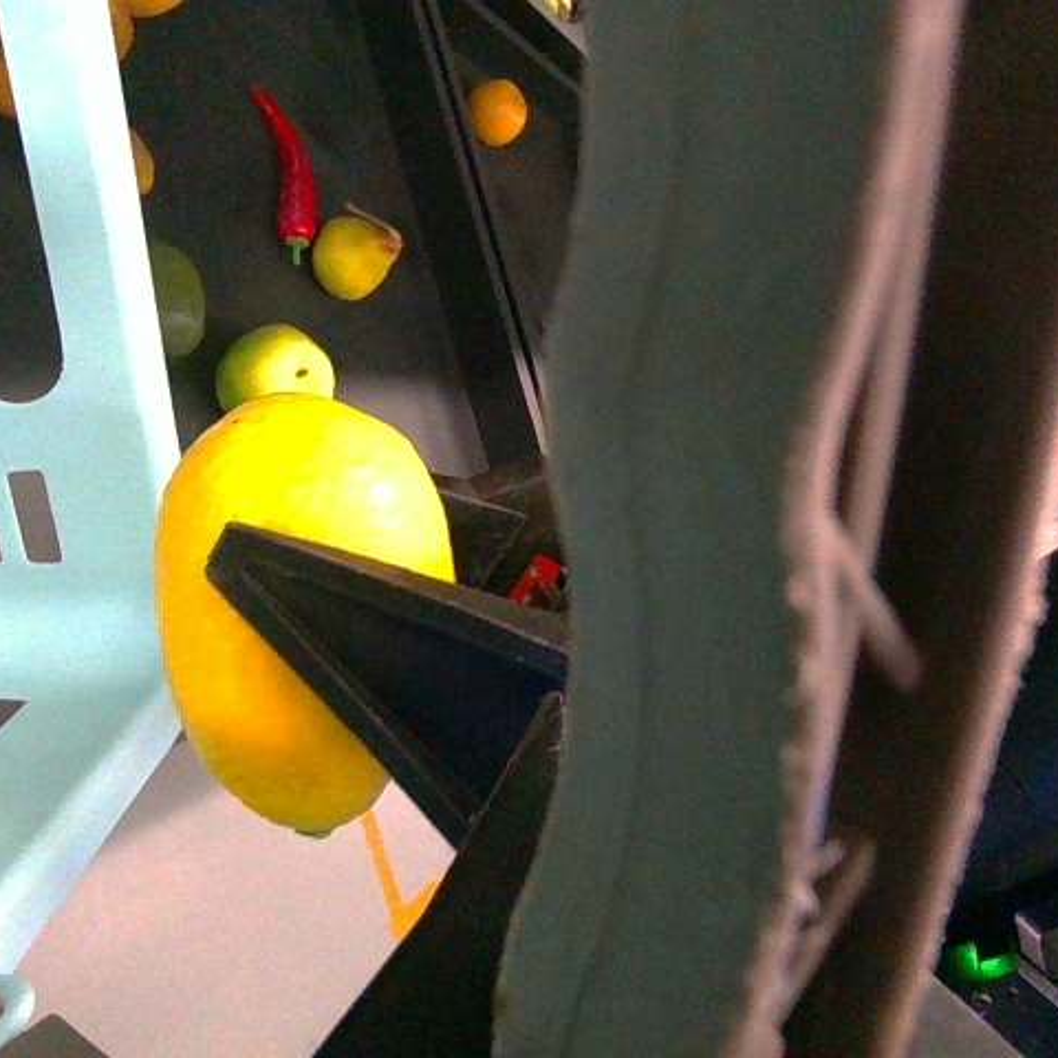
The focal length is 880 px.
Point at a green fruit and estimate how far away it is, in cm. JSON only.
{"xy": [272, 364], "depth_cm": 62.4}
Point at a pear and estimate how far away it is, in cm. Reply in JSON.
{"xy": [353, 252], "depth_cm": 75.8}
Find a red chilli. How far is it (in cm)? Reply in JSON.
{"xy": [287, 166], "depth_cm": 75.4}
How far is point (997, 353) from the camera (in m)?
0.062
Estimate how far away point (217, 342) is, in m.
0.663
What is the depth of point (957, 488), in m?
0.064
